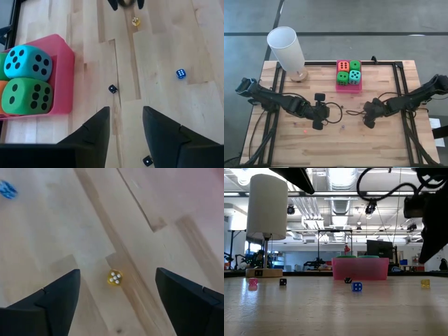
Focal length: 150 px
Q: Does the TCP fall short of the tiny yellow die near 115,276 after 7 cm along its heading?
A: no
